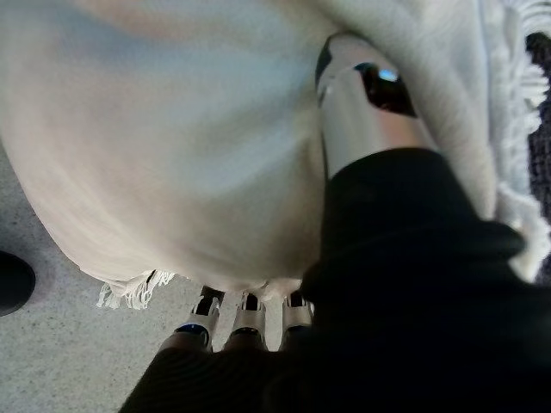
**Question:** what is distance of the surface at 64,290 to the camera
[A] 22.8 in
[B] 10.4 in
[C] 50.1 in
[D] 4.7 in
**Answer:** [B] 10.4 in

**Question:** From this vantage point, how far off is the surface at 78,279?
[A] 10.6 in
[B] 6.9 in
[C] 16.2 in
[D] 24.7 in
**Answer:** [A] 10.6 in

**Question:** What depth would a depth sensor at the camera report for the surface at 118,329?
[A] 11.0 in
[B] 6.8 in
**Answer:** [A] 11.0 in

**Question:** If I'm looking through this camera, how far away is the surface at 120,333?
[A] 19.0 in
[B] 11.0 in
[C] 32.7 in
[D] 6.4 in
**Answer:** [B] 11.0 in

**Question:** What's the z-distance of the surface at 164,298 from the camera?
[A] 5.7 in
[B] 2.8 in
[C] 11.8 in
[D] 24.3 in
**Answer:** [C] 11.8 in

